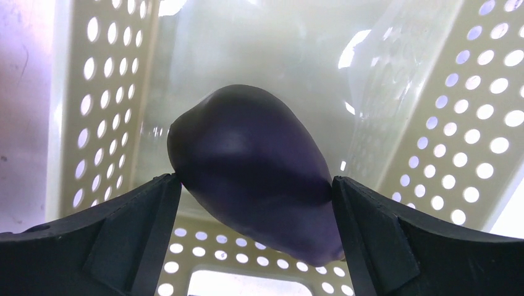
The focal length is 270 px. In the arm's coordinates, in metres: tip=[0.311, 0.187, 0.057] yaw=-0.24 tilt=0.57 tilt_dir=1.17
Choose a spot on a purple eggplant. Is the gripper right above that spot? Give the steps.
Purple eggplant: pixel (248, 161)
Spot straight below the gripper: (254, 180)
Offset right in the image ≈ -0.005 m
Offset up in the image ≈ 0.020 m
Image right, in the arm's axes = (cos(yaw), sin(yaw)) = (cos(-0.24), sin(-0.24)) = (0.971, -0.238)
Image up, in the arm's axes = (-sin(yaw), cos(yaw)) = (0.238, 0.971)
Move = offset right * image right + offset up * image up = -0.005 * (0.971, -0.238) + 0.020 * (0.238, 0.971) = (0.000, 0.021) m
Goal = tip + move = (0.311, 0.187) + (0.000, 0.021) = (0.311, 0.208) m
Distance to move = sqrt(0.000^2 + 0.021^2) = 0.021 m
Lined up (within 0.02 m)? 0.021 >= 0.02, so no
